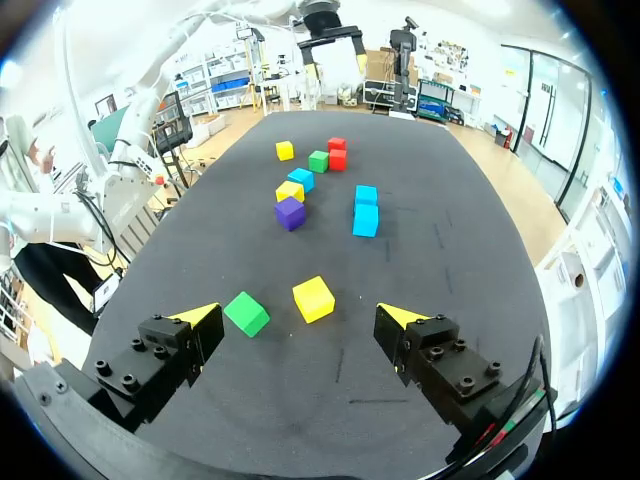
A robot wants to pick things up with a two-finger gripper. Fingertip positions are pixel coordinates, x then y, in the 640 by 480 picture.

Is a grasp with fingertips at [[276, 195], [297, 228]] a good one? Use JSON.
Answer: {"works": true}

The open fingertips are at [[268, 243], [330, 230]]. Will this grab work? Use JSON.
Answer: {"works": false, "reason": "misses"}

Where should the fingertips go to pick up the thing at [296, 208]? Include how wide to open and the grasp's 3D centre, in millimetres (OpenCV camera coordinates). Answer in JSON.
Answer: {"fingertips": [[268, 222], [313, 196]], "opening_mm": 84, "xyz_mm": [-21, -36, 309]}

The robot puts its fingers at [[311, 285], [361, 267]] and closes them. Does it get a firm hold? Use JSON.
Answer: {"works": false, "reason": "finger_hits_object"}

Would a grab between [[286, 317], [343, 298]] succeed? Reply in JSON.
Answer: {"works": true}

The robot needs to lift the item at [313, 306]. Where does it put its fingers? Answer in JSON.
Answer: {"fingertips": [[290, 315], [335, 293]]}

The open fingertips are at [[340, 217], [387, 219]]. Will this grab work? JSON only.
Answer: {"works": true}

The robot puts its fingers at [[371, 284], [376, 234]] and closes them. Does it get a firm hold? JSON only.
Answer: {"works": false, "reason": "finger_hits_object"}

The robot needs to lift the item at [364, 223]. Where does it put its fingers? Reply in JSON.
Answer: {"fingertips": [[345, 222], [382, 227]]}

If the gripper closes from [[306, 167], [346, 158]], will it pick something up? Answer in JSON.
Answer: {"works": true}

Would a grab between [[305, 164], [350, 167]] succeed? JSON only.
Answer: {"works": true}

